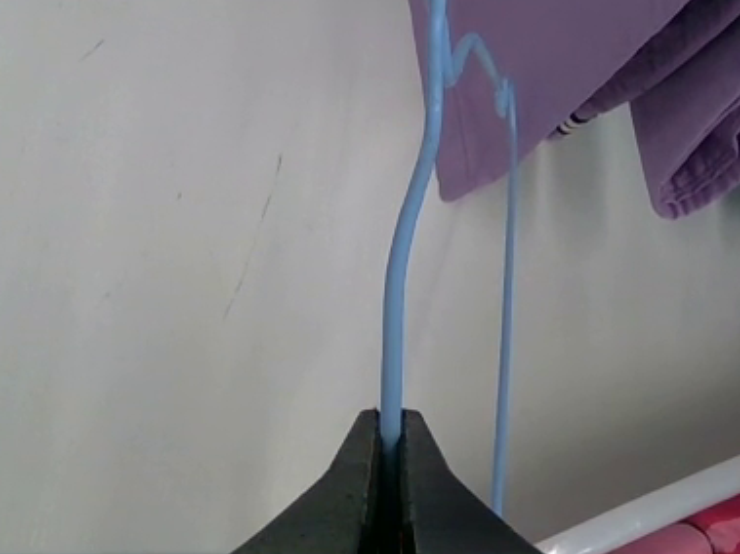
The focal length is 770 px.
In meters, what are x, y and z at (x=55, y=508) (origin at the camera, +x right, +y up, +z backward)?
(-0.145, -0.107, -0.348)

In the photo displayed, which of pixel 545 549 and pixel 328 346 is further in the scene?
pixel 328 346

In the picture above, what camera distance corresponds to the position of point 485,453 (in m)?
0.393

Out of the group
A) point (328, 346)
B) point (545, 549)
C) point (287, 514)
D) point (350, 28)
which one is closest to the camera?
point (287, 514)

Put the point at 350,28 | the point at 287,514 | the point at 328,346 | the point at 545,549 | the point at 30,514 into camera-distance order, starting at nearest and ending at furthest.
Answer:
the point at 287,514, the point at 545,549, the point at 30,514, the point at 328,346, the point at 350,28

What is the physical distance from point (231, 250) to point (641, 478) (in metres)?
0.252

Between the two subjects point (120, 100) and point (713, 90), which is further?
point (120, 100)

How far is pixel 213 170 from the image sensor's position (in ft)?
1.362

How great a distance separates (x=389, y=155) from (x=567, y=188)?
108 millimetres

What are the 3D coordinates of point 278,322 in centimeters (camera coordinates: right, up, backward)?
(-4.7, -2.4, -39.5)

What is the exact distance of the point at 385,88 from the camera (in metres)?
0.451

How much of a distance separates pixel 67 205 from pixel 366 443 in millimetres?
318

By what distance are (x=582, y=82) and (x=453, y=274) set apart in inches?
4.99

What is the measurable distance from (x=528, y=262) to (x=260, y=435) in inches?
7.00

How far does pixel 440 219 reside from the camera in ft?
1.412

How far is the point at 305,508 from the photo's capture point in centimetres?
9.4

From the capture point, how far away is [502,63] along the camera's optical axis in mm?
396

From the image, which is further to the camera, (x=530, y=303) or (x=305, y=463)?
(x=530, y=303)

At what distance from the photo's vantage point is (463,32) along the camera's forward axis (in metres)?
0.435

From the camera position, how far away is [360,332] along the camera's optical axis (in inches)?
15.81

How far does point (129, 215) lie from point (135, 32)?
0.108 metres

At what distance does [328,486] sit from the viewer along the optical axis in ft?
0.336

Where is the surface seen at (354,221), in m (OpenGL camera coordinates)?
(-0.008, 0.030, -0.421)
